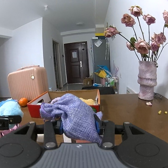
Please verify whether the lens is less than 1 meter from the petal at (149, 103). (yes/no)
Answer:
yes
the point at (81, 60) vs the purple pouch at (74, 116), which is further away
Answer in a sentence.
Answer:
The point at (81, 60) is further.
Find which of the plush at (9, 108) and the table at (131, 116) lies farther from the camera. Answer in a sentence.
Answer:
The table is the more distant one.
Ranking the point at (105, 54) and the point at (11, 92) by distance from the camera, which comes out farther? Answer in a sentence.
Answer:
The point at (105, 54) is further.
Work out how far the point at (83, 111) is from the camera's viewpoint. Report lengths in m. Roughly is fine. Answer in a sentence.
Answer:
I'd say 0.11 meters.
